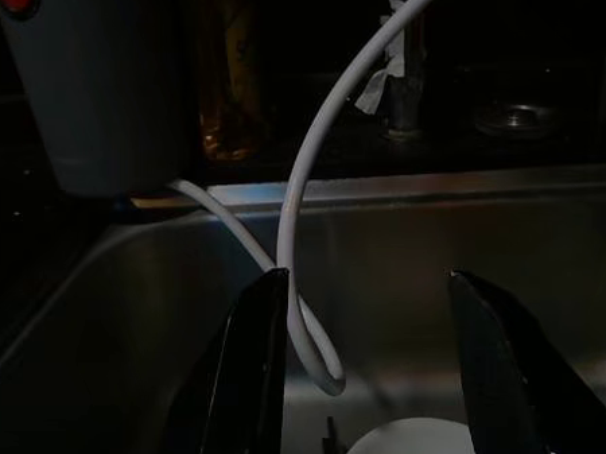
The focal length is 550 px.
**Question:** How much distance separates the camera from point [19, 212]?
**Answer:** 425 mm

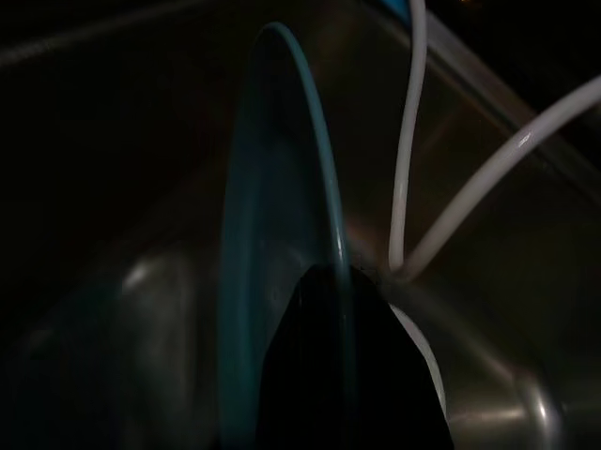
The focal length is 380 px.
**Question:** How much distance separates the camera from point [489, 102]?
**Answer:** 300 mm

